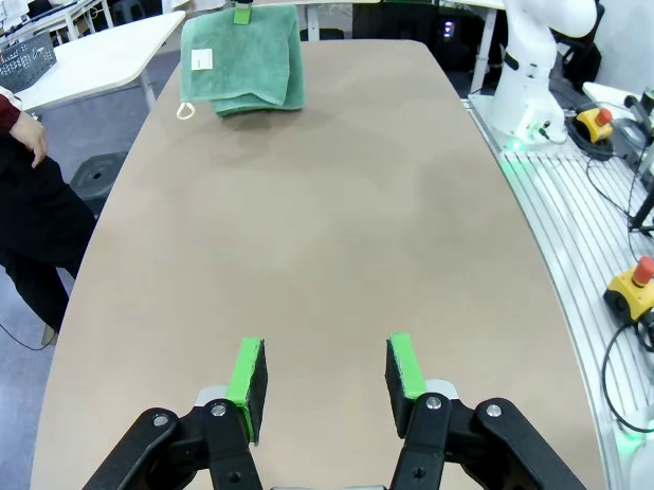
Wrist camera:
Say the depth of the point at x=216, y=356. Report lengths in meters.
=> Approx. 0.367 meters.
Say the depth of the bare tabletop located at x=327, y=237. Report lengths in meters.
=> Approx. 0.460 meters.
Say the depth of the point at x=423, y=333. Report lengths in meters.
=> Approx. 0.377 meters.
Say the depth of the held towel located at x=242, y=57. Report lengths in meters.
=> Approx. 0.519 meters.
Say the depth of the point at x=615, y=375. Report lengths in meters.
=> Approx. 0.455 meters.
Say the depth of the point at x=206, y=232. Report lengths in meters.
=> Approx. 0.471 meters.
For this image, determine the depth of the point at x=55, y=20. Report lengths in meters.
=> Approx. 2.143 meters.
